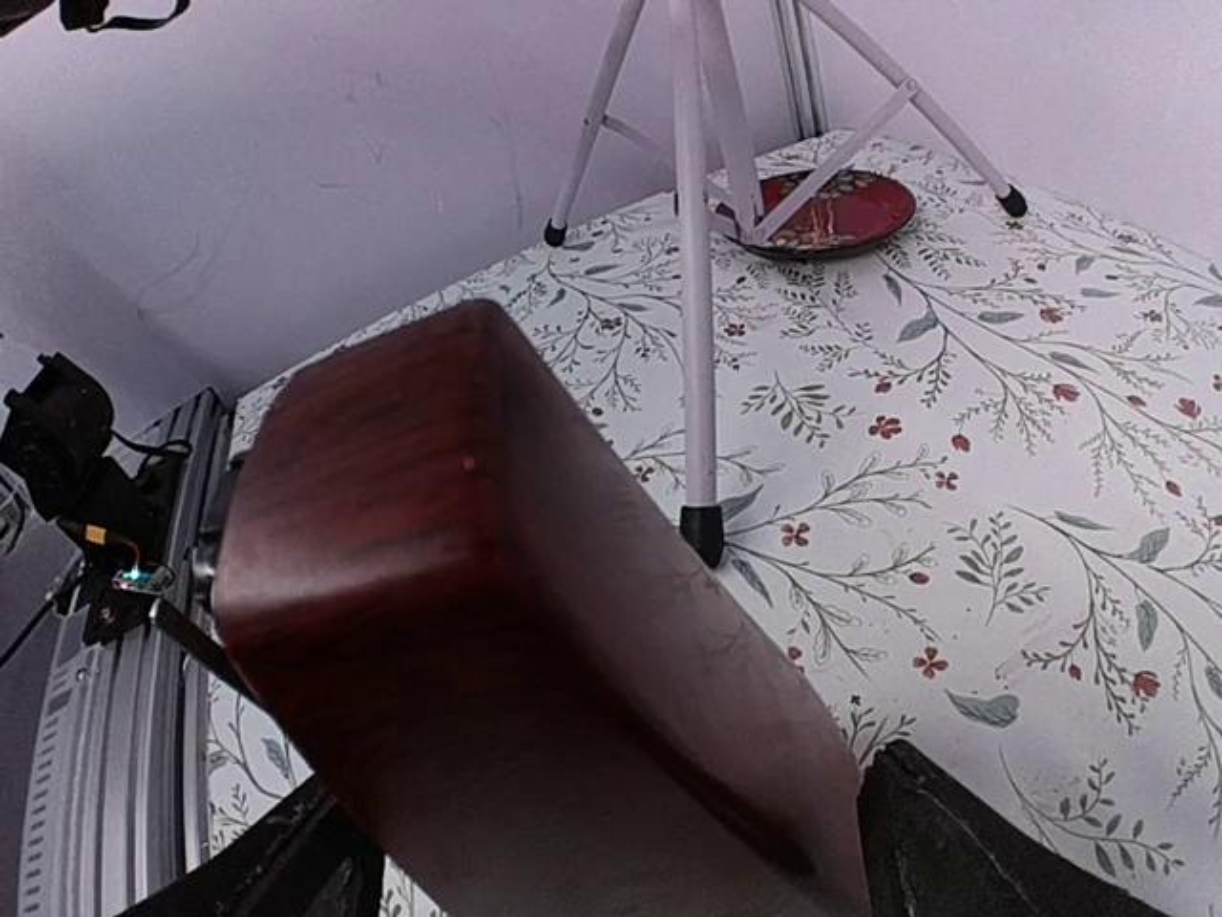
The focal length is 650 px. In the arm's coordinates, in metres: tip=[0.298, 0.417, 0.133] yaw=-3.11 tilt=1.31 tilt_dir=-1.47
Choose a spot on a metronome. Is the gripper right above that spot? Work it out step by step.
Metronome: at (516, 631)
Spot straight below the gripper: (622, 787)
Offset right in the picture ≈ 0.010 m, after correcting for the viewing angle (in raw pixels, the point is left of the landing spot)
Offset up in the picture ≈ -0.012 m, after correcting for the viewing angle (in raw pixels, the point is above the landing spot)
Picture right, in the arm's axes = (cos(yaw), sin(yaw)) = (cos(-3.11), sin(-3.11)) = (-1.000, -0.032)
Picture up, in the arm's axes = (-sin(yaw), cos(yaw)) = (0.032, -1.000)
Move = offset right × picture right + offset up × picture up = 0.010 × (-1.000, -0.032) + (-0.012) × (0.032, -1.000) = (-0.010, 0.012) m
New position = tip + move = (0.298, 0.417) + (-0.010, 0.012) = (0.288, 0.429) m
Distance to move = √((-0.010)² + 0.012²) = 0.016 m
Lined up (within 0.02 m)? 0.016 < 0.02, so yes
